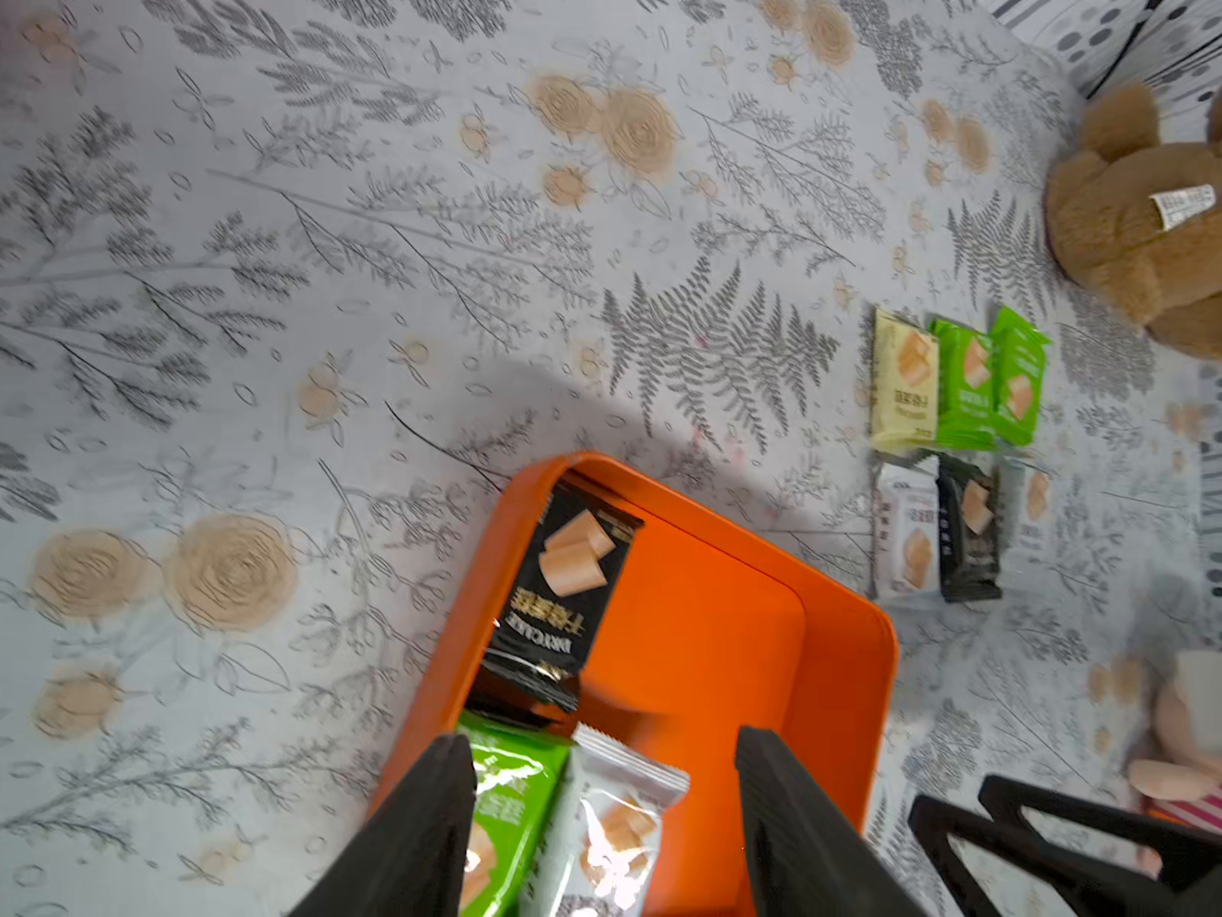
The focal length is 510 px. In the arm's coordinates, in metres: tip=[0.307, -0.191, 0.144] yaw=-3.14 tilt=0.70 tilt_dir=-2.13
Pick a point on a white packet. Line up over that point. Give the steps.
White packet: pixel (615, 794)
Going straight down, the gripper lands at: (494, 653)
Offset right in the image ≈ 0.056 m
Offset up in the image ≈ -0.061 m
Image right, in the arm's axes = (cos(yaw), sin(yaw)) = (cos(-3.14), sin(-3.14)) = (-1.000, -0.002)
Image up, in the arm's axes = (-sin(yaw), cos(yaw)) = (0.002, -1.000)
Move = offset right × image right + offset up × image up = 0.056 × (-1.000, -0.002) + (-0.061) × (0.002, -1.000) = (-0.056, 0.061) m
Goal = tip + move = (0.307, -0.191) + (-0.056, 0.061) = (0.251, -0.130) m
Distance to move = √((-0.056)² + 0.061²) = 0.083 m
Lined up already (within 0.02 m)? 0.083 ≥ 0.02, so no
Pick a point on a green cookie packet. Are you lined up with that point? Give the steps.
Green cookie packet: pixel (966, 380)
Going straight down, the gripper lands at: (494, 653)
Offset right in the image ≈ 0.324 m
Offset up in the image ≈ 0.126 m
Image right, in the arm's axes = (cos(yaw), sin(yaw)) = (cos(-3.14), sin(-3.14)) = (-1.000, -0.002)
Image up, in the arm's axes = (-sin(yaw), cos(yaw)) = (0.002, -1.000)
Move = offset right × image right + offset up × image up = 0.324 × (-1.000, -0.002) + 0.126 × (0.002, -1.000) = (-0.324, -0.127) m
Goal = tip + move = (0.307, -0.191) + (-0.324, -0.127) = (-0.017, -0.318) m
Distance to move = √((-0.324)² + (-0.127)²) = 0.348 m
Lined up (within 0.02 m)? 0.348 ≥ 0.02, so no
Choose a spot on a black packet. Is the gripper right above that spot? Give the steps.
Black packet: pixel (544, 635)
Going straight down, the gripper lands at: (494, 653)
Offset right in the image ≈ 0.025 m
Offset up in the image ≈ -0.001 m
Image right, in the arm's axes = (cos(yaw), sin(yaw)) = (cos(-3.14), sin(-3.14)) = (-1.000, -0.002)
Image up, in the arm's axes = (-sin(yaw), cos(yaw)) = (0.002, -1.000)
Move = offset right × image right + offset up × image up = 0.025 × (-1.000, -0.002) + (-0.001) × (0.002, -1.000) = (-0.025, 0.001) m
Goal = tip + move = (0.307, -0.191) + (-0.025, 0.001) = (0.282, -0.190) m
Distance to move = √((-0.025)² + 0.001²) = 0.025 m
Lined up (within 0.02 m)? 0.025 ≥ 0.02, so no
